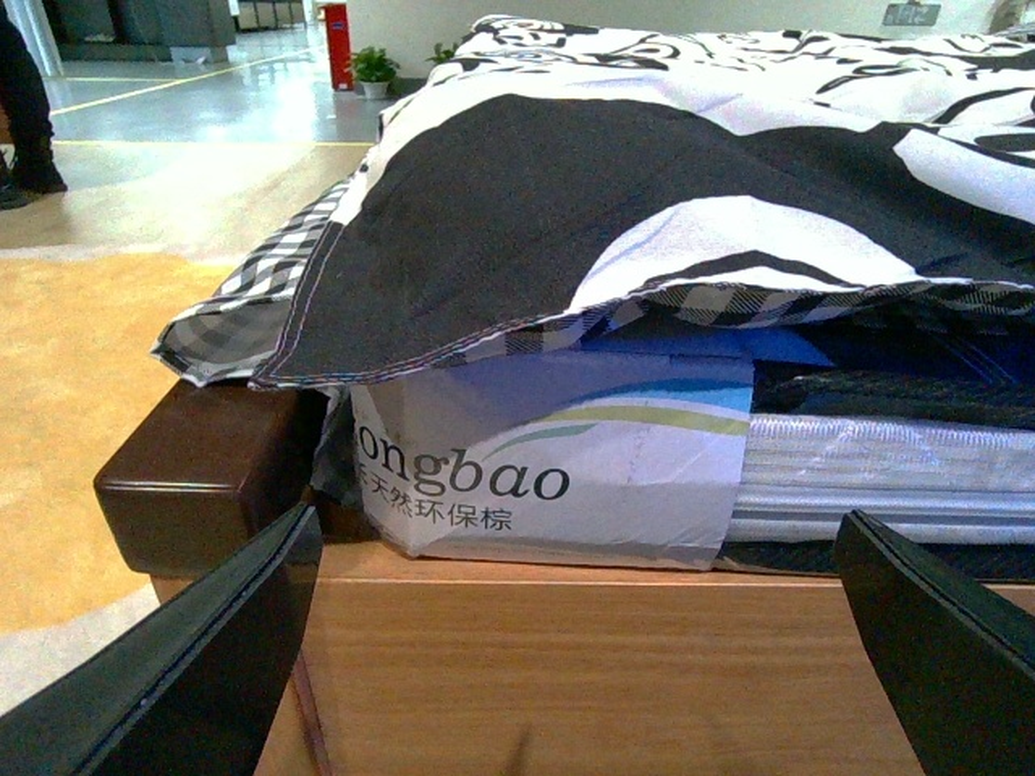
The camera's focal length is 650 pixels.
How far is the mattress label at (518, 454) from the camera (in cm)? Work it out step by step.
Real size ≈ 12.0 cm
Opposite edges: (355, 449), (743, 463)
Size in the image = √((743 - 355)² + (463 - 449)²) = 388 px
Depth = focal length × real size / size in the image = 650 × 12.0 / 388 = 20.1 cm
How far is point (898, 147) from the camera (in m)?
0.204
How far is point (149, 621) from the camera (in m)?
0.072
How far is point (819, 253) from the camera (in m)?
0.171
